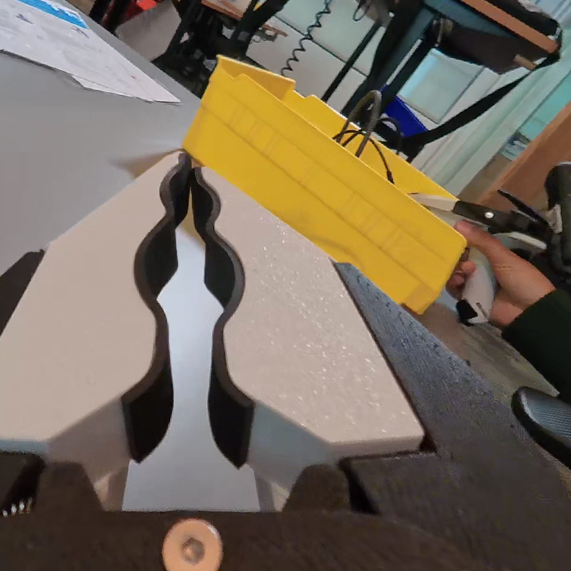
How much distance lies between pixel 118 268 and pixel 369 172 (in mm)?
372

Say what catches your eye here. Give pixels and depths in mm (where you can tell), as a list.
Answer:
- laminated sheet (44, 28)
- bin (314, 190): 459 mm

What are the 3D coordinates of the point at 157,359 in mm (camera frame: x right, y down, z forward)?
(-20, 11, 75)

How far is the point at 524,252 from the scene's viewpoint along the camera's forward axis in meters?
0.593

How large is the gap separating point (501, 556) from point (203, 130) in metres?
0.465

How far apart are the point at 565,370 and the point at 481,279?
0.109 m

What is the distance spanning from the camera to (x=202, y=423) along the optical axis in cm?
24.3

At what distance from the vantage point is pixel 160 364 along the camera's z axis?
0.075 meters

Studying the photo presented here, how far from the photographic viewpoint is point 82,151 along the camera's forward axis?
1.207 feet

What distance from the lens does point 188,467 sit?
0.723 ft

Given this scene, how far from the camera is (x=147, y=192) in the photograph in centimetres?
10.9

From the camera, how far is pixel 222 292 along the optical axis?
0.105 meters

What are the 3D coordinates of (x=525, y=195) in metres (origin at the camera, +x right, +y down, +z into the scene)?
(1.180, -0.492, 2.750)

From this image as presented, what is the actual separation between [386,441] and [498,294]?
21.96 inches

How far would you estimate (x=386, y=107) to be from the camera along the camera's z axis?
268.2 centimetres
